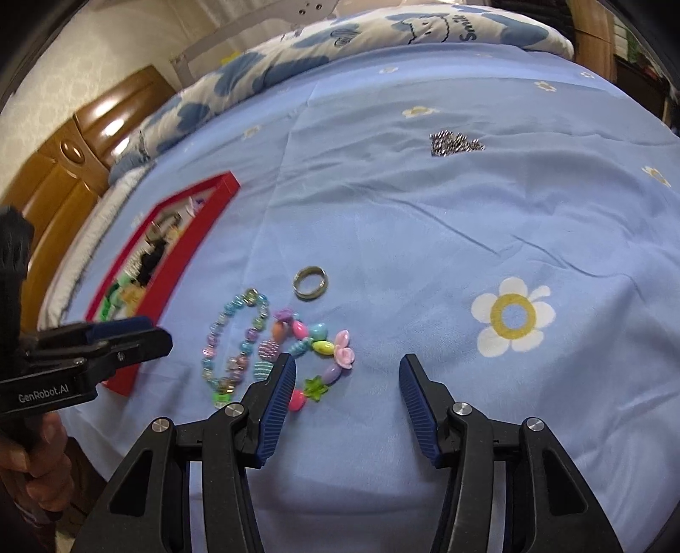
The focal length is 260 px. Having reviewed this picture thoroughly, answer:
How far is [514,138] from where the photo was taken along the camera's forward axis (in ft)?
0.643

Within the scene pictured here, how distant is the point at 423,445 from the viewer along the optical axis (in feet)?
0.252

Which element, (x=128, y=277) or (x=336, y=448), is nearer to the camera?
(x=336, y=448)

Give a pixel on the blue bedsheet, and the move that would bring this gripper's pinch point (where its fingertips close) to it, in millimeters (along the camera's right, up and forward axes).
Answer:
(425, 238), offset (50, 71, 31)

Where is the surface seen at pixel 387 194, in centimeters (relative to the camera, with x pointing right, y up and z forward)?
(3.3, 7.7, 19.6)

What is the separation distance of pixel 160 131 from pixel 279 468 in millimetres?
1118

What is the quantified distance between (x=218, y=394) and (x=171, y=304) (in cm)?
12.5

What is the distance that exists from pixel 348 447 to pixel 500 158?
244 millimetres

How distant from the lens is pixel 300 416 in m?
0.122

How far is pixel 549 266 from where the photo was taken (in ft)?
0.382

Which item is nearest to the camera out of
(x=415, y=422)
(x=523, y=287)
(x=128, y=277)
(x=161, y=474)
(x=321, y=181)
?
(x=161, y=474)

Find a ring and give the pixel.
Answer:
(310, 283)

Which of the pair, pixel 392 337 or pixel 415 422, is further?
pixel 392 337

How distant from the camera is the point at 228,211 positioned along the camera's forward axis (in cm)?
27.3

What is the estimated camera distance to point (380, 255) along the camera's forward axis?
6.46 inches

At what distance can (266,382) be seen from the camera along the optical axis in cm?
9.5

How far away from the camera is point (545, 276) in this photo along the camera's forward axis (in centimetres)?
11.5

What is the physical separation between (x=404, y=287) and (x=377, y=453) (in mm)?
89

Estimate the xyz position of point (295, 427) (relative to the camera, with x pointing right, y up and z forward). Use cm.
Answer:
(-2.6, -6.8, 11.8)
